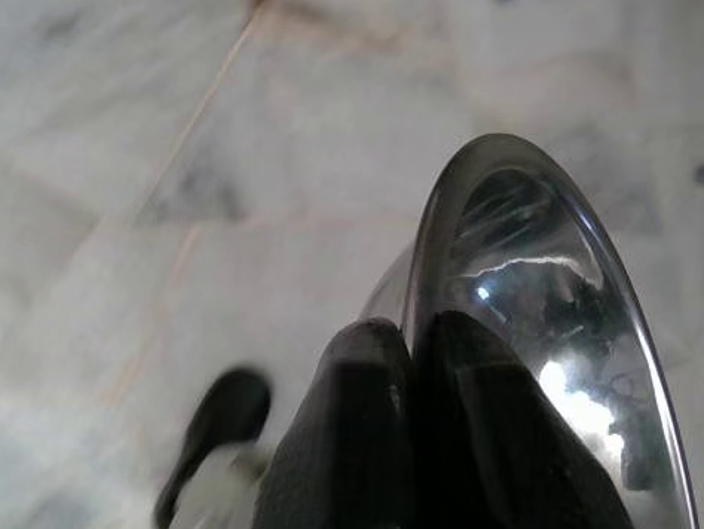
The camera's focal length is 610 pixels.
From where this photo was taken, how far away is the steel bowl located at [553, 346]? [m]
0.200 m
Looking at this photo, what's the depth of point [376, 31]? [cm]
74.7 cm
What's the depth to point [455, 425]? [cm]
6.8 cm
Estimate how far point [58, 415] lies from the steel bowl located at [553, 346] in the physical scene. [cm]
55.0 cm
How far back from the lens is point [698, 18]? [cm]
86.7 cm
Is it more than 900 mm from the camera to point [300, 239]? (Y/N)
N
